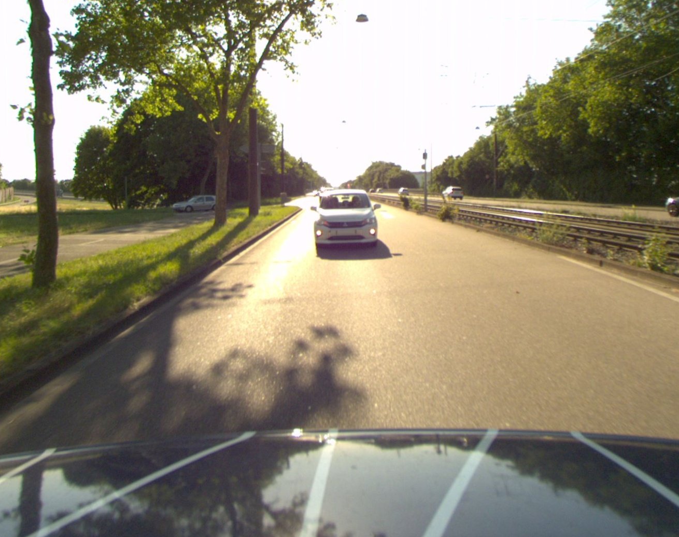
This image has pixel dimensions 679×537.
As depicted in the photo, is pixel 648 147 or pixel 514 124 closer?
pixel 648 147

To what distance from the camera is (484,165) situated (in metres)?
77.1

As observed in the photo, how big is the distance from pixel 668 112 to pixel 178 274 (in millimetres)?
40257

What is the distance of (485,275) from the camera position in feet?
28.4

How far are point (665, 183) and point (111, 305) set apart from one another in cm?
4440

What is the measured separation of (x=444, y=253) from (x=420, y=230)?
563 centimetres

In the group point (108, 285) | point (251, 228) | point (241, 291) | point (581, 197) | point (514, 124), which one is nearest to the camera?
point (108, 285)

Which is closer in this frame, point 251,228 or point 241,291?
point 241,291

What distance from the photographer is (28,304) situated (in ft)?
20.8

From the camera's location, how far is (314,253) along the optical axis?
12.2 meters

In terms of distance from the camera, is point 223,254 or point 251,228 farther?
point 251,228

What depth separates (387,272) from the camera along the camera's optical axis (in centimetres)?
919

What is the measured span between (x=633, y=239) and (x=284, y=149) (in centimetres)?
6372

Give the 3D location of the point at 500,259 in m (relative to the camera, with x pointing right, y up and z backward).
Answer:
(3.45, 0.24, -10.27)

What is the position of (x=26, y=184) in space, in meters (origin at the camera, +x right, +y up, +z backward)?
(-4.30, 1.16, -6.30)

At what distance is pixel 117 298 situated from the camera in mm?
6583

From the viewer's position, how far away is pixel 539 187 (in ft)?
193

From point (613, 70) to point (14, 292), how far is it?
40.6m

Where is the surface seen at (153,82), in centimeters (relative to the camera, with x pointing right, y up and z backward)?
(-715, 713, -1712)

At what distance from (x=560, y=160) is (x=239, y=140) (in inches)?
1418

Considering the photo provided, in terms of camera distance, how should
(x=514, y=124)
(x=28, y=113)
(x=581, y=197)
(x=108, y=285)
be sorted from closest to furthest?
(x=28, y=113), (x=108, y=285), (x=581, y=197), (x=514, y=124)

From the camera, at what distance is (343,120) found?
158ft

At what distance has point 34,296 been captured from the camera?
6665 mm
